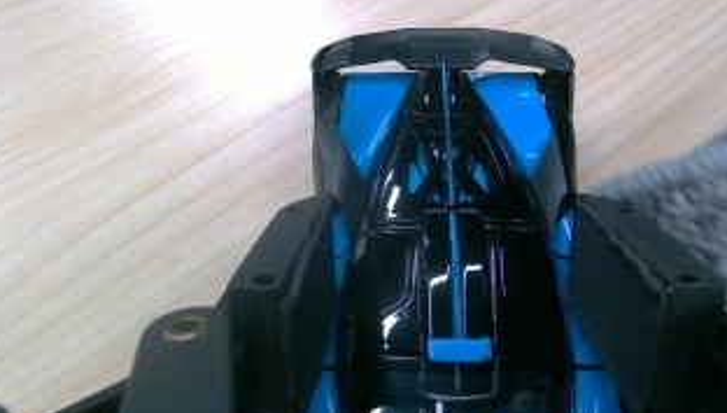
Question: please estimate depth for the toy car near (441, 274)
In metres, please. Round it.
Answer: about 0.09 metres

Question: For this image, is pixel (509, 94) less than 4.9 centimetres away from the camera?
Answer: no

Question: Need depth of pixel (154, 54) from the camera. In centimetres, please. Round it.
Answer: about 19 centimetres

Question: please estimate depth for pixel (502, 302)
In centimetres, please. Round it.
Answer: about 9 centimetres

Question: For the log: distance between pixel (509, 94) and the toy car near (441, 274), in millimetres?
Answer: about 52 millimetres

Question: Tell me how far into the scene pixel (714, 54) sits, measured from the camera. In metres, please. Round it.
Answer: about 0.17 metres

